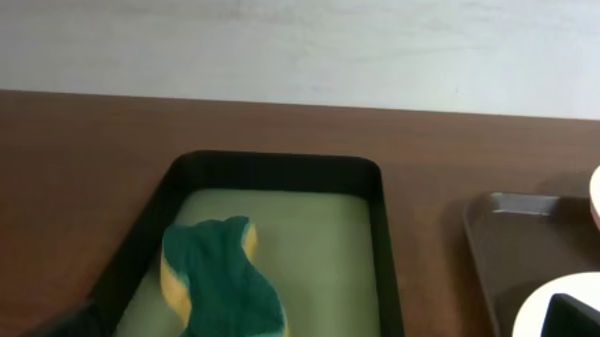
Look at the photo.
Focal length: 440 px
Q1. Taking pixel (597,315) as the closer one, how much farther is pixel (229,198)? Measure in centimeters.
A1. Pixel (229,198) is farther by 34.7 cm.

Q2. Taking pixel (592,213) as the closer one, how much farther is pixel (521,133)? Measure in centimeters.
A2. Pixel (521,133) is farther by 20.2 cm.

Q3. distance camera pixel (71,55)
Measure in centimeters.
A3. Around 63.6 cm.

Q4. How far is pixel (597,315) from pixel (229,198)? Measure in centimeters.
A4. Around 36.8 cm, point to point.

